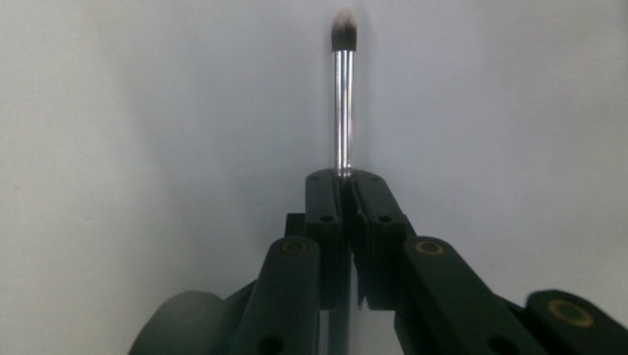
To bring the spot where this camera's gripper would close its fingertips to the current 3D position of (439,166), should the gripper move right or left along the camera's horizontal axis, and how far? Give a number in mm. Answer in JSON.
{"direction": "right", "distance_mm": 34}

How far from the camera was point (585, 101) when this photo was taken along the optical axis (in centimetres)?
10.4

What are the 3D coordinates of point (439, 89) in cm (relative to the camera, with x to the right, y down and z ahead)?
(4.1, -2.8, 10.5)

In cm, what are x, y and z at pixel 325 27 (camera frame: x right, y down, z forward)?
(0.4, -4.8, 10.2)

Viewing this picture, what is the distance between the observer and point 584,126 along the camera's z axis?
10.6 centimetres

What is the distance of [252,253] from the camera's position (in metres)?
0.115

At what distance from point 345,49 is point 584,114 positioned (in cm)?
8.2

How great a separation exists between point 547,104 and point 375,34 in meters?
0.061

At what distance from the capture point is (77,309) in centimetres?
12.1

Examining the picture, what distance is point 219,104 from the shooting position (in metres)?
0.107

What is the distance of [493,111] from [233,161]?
8.9cm

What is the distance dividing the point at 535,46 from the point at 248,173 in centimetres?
10.2

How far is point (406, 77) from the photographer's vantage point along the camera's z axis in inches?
4.11

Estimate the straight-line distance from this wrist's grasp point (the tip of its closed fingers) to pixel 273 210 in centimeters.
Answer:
2.4

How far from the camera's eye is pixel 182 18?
10.3 centimetres

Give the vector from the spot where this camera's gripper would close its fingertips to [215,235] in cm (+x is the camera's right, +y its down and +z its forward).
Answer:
(-4.4, 1.5, 0.2)

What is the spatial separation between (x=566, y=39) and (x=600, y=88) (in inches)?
0.78

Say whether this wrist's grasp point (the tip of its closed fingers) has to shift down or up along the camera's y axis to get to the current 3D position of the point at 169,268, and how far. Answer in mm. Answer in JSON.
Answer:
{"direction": "down", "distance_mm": 27}

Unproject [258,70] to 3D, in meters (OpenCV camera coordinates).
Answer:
(-0.018, -0.035, 0.105)

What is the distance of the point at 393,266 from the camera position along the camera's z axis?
0.227 feet

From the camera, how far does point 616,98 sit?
104 mm

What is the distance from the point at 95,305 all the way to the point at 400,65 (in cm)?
14.0
